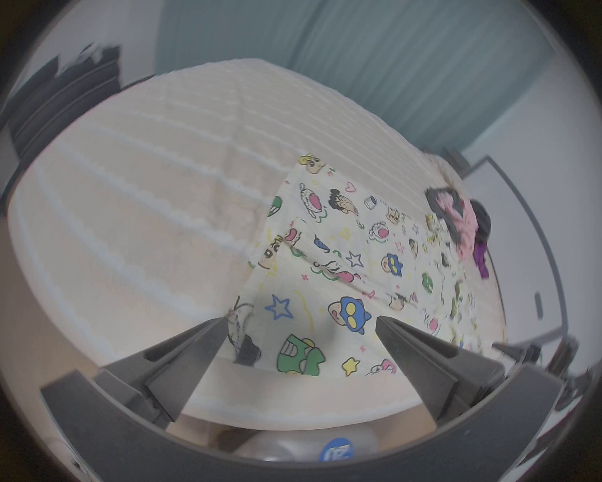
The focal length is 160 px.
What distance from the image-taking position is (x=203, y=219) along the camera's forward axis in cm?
16.6

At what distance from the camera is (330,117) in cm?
47.8

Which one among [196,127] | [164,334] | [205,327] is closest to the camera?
[205,327]

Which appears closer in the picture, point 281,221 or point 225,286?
point 225,286

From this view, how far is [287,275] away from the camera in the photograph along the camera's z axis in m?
0.162

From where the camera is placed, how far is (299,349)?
0.128m

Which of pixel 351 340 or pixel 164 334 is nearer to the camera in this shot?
pixel 164 334

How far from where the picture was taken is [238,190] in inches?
7.93

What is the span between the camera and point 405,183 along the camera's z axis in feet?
1.502

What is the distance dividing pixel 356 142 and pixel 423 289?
44.9 centimetres

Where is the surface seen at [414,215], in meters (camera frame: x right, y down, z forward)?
(0.310, -0.070, 0.380)

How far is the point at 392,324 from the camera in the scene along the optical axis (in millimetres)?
73

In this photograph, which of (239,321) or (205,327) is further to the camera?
(239,321)

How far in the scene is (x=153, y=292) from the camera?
0.113 metres

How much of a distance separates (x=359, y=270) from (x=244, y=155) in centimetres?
24.6

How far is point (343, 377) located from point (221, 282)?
158 mm

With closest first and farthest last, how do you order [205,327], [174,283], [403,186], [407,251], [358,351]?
1. [205,327]
2. [174,283]
3. [358,351]
4. [407,251]
5. [403,186]

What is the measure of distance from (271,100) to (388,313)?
22.68 inches

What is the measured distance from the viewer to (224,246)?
0.163 m

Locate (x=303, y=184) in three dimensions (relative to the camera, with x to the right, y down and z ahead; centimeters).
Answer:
(0.6, -8.9, 25.0)

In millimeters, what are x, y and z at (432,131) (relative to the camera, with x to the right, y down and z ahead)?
(1231, -1019, 1057)

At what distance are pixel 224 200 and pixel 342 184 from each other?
0.208 m

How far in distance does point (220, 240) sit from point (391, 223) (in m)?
0.307
